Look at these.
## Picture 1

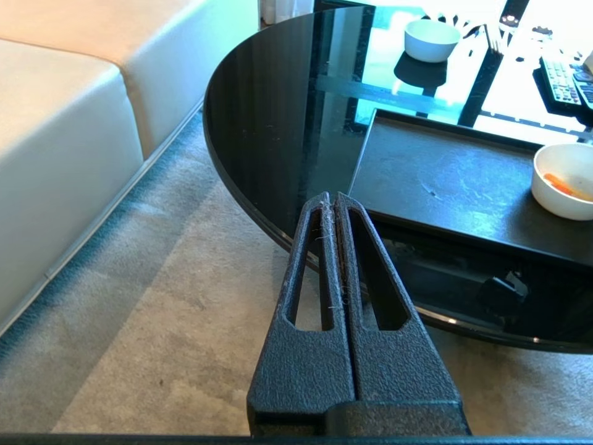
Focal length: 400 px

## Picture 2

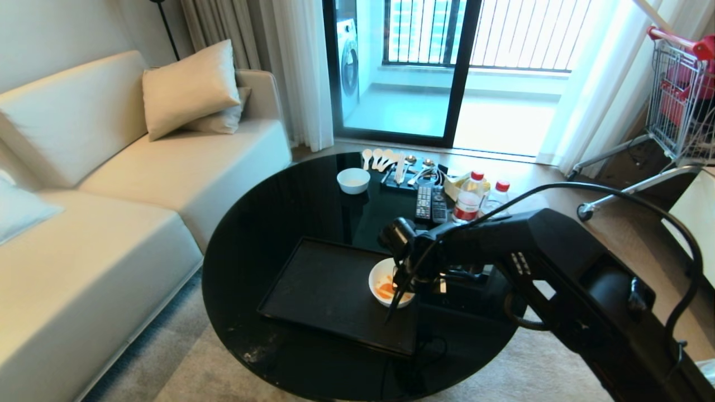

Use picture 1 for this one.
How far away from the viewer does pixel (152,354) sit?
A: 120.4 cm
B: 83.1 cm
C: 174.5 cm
B

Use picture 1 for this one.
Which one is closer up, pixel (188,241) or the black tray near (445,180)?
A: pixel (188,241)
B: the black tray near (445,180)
B

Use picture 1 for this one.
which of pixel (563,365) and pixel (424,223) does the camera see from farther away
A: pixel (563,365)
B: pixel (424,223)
A

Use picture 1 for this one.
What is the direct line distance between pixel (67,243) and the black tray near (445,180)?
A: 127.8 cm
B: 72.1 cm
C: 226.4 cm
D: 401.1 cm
B

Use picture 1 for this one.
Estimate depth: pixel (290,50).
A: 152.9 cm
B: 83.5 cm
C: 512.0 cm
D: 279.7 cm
B

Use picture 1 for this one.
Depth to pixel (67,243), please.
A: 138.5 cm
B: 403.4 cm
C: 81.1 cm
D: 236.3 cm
C

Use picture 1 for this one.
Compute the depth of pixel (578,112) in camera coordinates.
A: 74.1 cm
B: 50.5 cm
A

